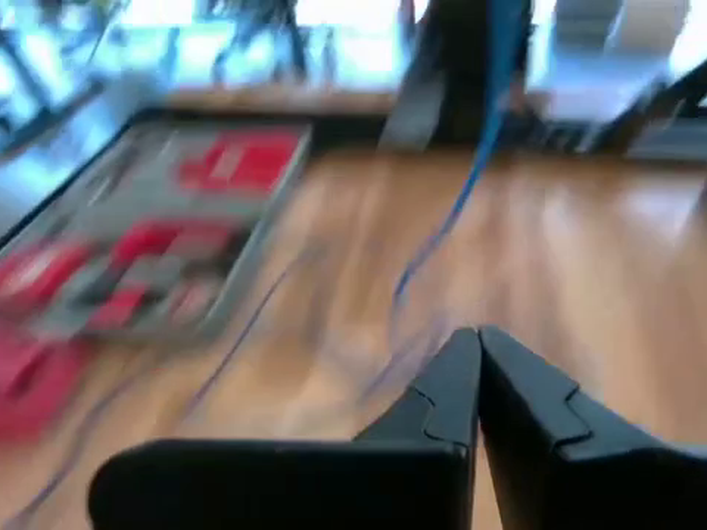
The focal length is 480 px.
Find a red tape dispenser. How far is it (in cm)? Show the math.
Position in the image: (11, 373)
Edges: (15, 327), (15, 439)
Apparent size = 439 − 327 = 112 px
Real size ≈ 6.8 cm
Depth = focal length × real size ÷ apparent size = 480 × 6.8 ÷ 112 = 29.1 cm
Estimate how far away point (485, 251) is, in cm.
39.3
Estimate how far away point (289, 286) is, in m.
0.374
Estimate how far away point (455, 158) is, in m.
0.496
